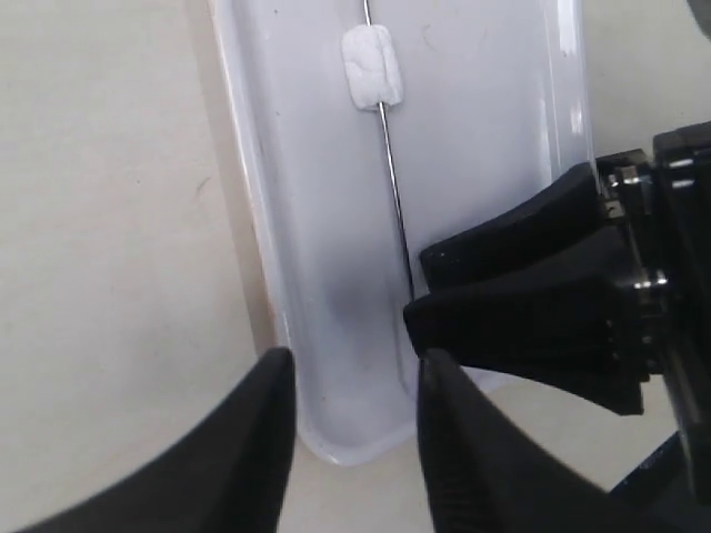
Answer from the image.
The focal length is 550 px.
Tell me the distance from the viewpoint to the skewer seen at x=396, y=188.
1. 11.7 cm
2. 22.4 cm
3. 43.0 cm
2. 22.4 cm
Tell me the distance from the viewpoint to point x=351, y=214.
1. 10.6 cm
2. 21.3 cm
2. 21.3 cm
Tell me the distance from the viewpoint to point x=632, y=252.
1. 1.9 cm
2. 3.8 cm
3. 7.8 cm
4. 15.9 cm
4. 15.9 cm
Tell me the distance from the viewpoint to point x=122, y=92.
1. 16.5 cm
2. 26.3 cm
1. 16.5 cm
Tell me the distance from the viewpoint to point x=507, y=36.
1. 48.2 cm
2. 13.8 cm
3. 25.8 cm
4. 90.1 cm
3. 25.8 cm
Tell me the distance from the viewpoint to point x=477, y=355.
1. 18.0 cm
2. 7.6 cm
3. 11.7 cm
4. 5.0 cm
1. 18.0 cm
